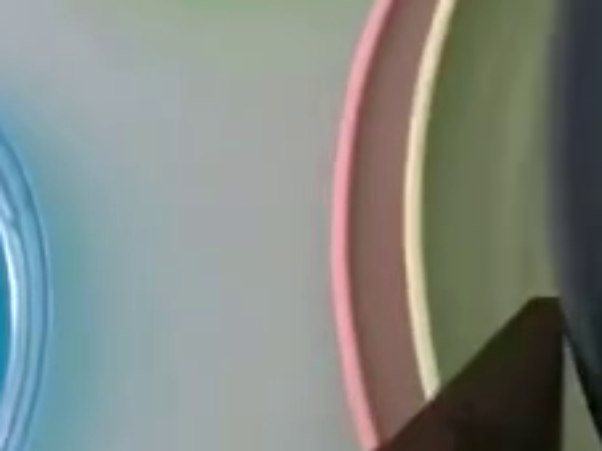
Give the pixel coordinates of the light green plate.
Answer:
[476,200]

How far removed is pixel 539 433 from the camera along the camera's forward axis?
68 mm

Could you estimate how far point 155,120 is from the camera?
8.11 inches

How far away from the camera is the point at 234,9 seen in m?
0.207

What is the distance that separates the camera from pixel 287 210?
0.193 metres

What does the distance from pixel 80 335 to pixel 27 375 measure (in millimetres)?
13

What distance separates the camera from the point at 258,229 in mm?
194

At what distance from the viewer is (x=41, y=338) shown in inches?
7.90

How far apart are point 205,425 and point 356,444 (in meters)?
0.031

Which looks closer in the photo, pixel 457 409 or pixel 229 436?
pixel 457 409

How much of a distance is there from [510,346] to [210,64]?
5.31 inches

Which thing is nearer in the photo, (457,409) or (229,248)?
(457,409)

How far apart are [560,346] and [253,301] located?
4.34 inches

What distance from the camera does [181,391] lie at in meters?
0.190

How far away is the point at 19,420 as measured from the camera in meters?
0.197

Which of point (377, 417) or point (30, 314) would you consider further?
point (30, 314)

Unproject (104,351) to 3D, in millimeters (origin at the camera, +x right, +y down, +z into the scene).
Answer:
(-39, 26, 196)

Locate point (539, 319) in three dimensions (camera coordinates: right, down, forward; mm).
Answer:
(27, 11, 94)
